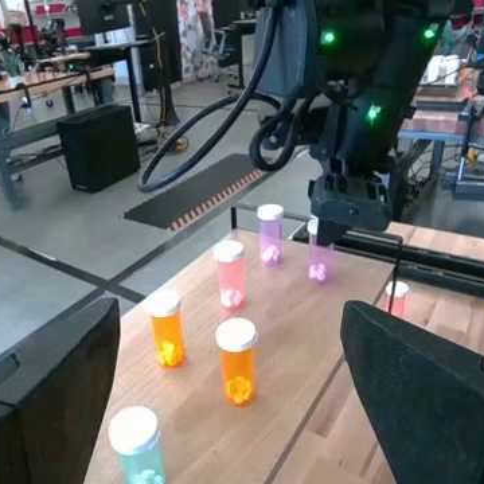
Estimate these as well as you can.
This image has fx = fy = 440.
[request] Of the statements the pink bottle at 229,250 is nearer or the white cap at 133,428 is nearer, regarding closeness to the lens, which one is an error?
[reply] the pink bottle is nearer
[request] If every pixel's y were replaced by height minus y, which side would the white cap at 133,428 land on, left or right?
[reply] left
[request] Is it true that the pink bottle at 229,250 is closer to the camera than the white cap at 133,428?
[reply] no
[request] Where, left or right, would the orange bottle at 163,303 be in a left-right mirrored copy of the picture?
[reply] right
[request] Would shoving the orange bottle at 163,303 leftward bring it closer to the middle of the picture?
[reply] no
